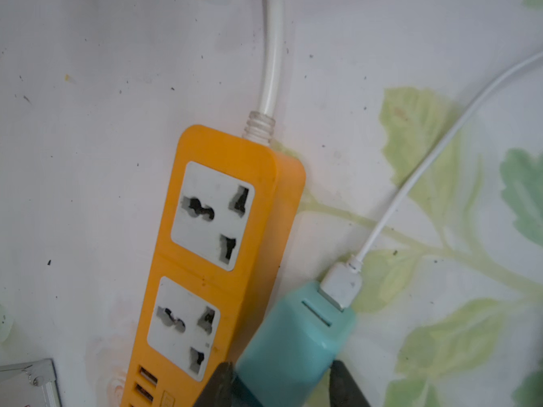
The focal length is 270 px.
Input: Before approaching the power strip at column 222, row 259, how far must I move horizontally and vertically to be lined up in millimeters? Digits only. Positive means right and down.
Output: (-25, -26)
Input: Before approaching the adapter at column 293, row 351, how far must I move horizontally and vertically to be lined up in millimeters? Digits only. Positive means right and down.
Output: (3, -11)
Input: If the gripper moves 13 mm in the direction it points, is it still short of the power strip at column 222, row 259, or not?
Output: yes
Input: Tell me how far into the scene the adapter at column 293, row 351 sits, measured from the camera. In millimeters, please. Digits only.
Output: 92
